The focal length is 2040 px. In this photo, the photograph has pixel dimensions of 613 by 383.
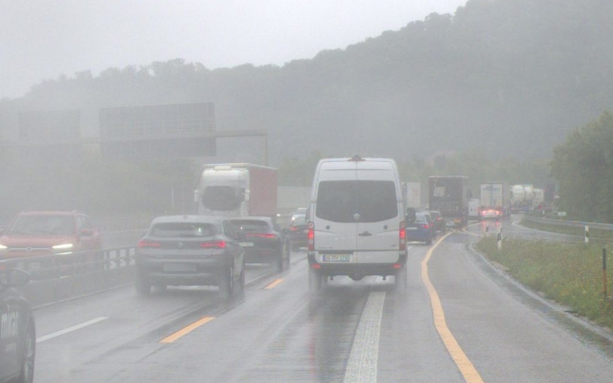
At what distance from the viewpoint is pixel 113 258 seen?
129ft

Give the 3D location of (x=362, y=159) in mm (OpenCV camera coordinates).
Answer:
(1085, -622, 39451)

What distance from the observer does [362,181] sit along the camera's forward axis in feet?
130

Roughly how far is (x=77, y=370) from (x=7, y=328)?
1.72ft

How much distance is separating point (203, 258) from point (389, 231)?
391 centimetres

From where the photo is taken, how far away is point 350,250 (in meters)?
39.3

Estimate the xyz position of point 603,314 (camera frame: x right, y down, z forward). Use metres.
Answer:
(4.54, 1.87, 31.07)

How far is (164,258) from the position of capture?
3766 cm

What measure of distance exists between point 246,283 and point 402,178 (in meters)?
3.83

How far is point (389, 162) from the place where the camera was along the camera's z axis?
129ft

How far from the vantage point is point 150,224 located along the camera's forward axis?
1471 inches

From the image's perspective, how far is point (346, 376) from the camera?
129 feet

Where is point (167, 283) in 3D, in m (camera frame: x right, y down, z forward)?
(-2.55, 1.68, 37.66)

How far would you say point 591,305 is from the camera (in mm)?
31553

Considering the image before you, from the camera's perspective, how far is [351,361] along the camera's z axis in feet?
129
